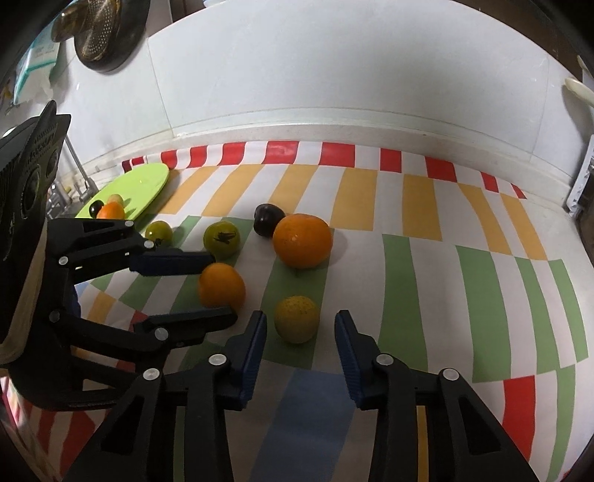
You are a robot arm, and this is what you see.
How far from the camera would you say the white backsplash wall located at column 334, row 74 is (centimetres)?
20.7 centimetres
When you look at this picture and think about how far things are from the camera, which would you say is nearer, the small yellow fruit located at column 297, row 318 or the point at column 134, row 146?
the small yellow fruit located at column 297, row 318
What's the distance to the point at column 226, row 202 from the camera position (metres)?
0.226 metres
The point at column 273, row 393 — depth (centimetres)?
10.7 centimetres
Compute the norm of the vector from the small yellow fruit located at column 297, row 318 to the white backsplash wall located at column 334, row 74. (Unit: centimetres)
26.7 centimetres
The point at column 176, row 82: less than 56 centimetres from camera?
yes
